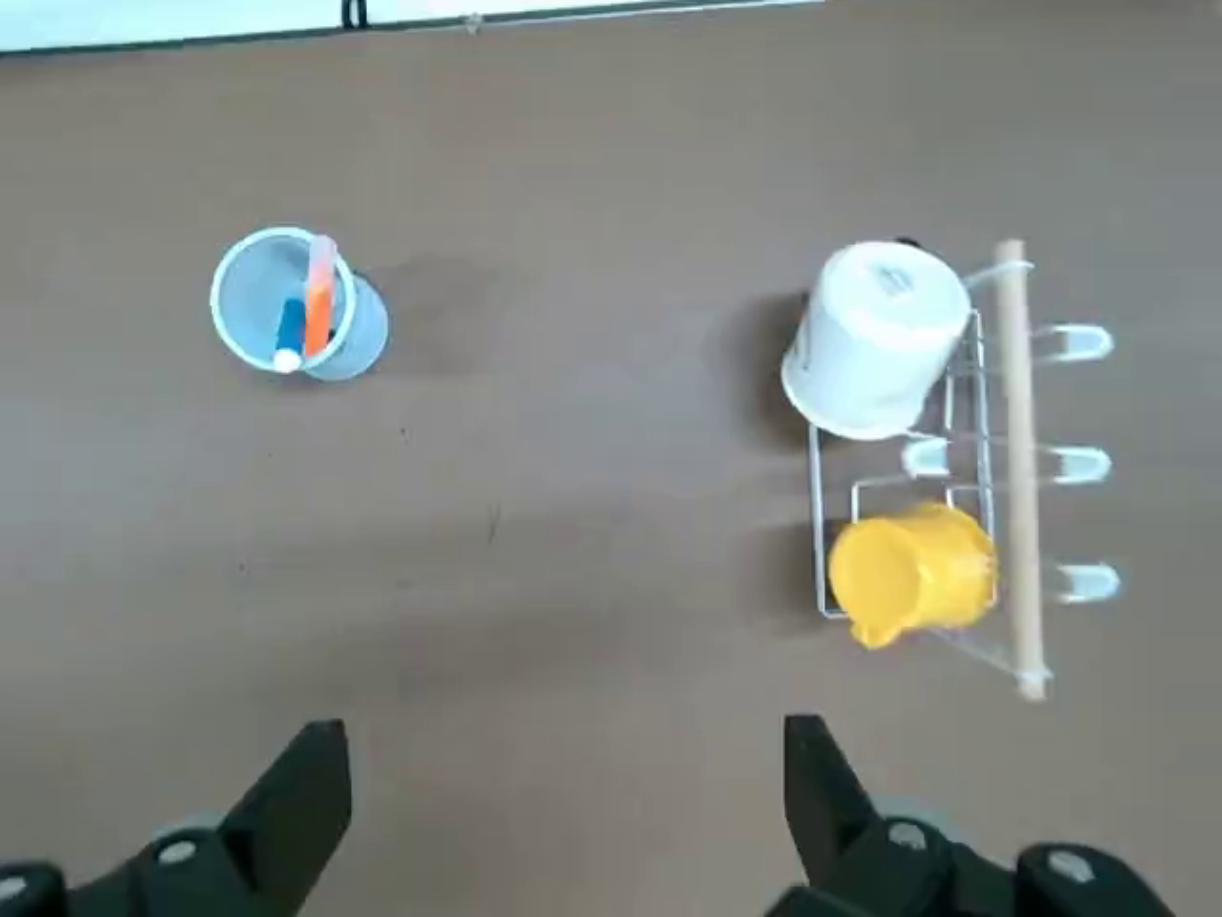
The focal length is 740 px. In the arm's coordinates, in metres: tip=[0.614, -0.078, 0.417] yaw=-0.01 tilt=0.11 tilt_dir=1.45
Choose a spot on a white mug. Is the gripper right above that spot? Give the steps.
White mug: at (873, 363)
Going straight down, the gripper lands at: (597, 531)
Offset right in the image ≈ 0.159 m
Offset up in the image ≈ 0.108 m
Image right, in the arm's axes = (cos(yaw), sin(yaw)) = (cos(-0.01), sin(-0.01)) = (1.000, -0.010)
Image up, in the arm's axes = (-sin(yaw), cos(yaw)) = (0.010, 1.000)
Move = offset right × image right + offset up × image up = 0.159 × (1.000, -0.010) + 0.108 × (0.010, 1.000) = (0.160, 0.106) m
Goal = tip + move = (0.614, -0.078) + (0.160, 0.106) = (0.774, 0.028) m
Distance to move = √(0.160² + 0.106²) = 0.192 m
Lined up (within 0.02 m)? 0.192 ≥ 0.02, so no
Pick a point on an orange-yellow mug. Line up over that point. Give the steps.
Orange-yellow mug: at (913, 568)
Going straight down, the gripper lands at: (597, 531)
Offset right in the image ≈ 0.177 m
Offset up in the image ≈ -0.007 m
Image right, in the arm's axes = (cos(yaw), sin(yaw)) = (cos(-0.01), sin(-0.01)) = (1.000, -0.010)
Image up, in the arm's axes = (-sin(yaw), cos(yaw)) = (0.010, 1.000)
Move = offset right × image right + offset up × image up = 0.177 × (1.000, -0.010) + (-0.007) × (0.010, 1.000) = (0.177, -0.009) m
Goal = tip + move = (0.614, -0.078) + (0.177, -0.009) = (0.791, -0.087) m
Distance to move = √(0.177² + (-0.009)²) = 0.177 m
Lined up before the move (within 0.02 m)? 0.177 ≥ 0.02, so no
